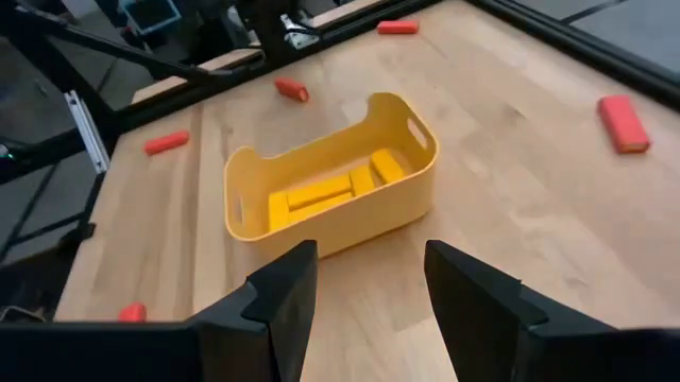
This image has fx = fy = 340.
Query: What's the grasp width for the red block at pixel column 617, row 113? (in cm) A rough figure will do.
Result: Somewhere near 3 centimetres.
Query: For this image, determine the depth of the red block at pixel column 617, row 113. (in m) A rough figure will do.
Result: It's about 0.34 metres away.
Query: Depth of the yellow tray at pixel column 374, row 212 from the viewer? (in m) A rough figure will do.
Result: I'd estimate 0.30 metres.
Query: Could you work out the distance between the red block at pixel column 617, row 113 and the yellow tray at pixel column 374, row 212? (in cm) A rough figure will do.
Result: About 27 centimetres apart.
